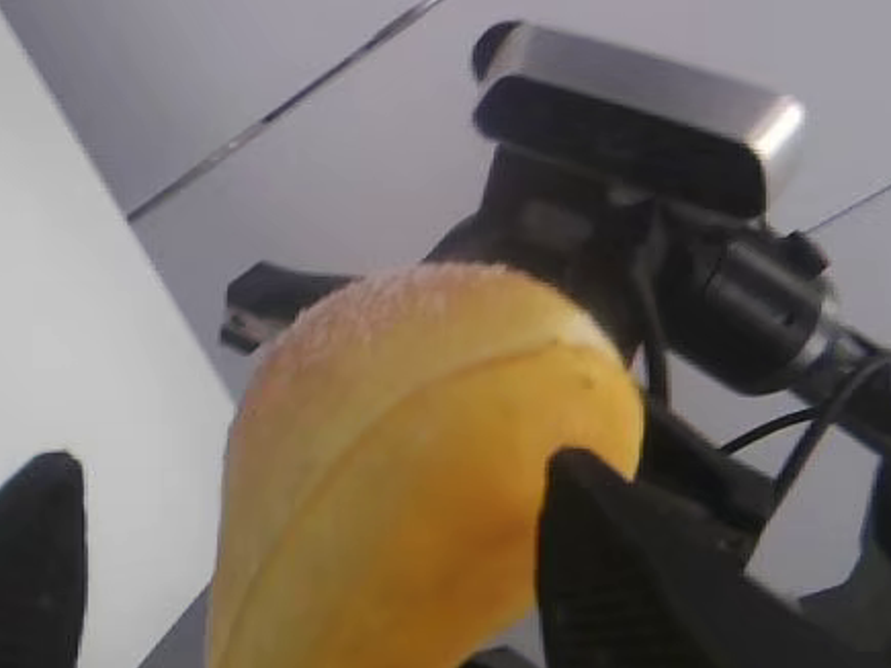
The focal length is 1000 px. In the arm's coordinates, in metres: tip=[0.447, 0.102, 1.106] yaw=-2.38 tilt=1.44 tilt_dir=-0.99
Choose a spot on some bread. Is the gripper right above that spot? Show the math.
Bread: at (402, 423)
Spot straight below the gripper: left of the image
Offset right in the image ≈ 0.006 m
Offset up in the image ≈ 0.016 m
Image right, in the arm's axes = (cos(yaw), sin(yaw)) = (cos(-2.38), sin(-2.38)) = (-0.724, -0.690)
Image up, in the arm's axes = (-sin(yaw), cos(yaw)) = (0.690, -0.724)
Move = offset right · image right + offset up · image up = 0.006 · (-0.724, -0.690) + 0.016 · (0.690, -0.724) = (0.007, -0.016) m
New position = tip + move = (0.447, 0.102) + (0.007, -0.016) = (0.454, 0.086) m
Distance to move = √(0.007² + (-0.016)²) = 0.017 m
Lined up (within 0.02 m)? 0.017 < 0.02, so yes
